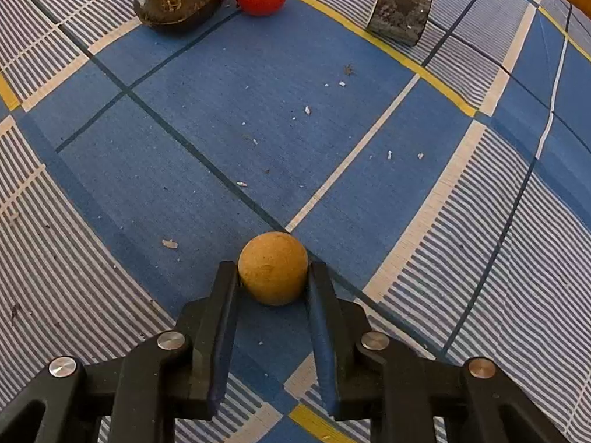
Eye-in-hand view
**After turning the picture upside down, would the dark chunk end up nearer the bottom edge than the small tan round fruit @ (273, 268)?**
yes

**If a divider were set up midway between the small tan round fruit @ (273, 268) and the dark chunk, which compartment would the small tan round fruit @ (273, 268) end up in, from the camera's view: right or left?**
left

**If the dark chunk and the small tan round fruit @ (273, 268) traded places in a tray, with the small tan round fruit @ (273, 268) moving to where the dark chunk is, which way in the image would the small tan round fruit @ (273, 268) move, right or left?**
right

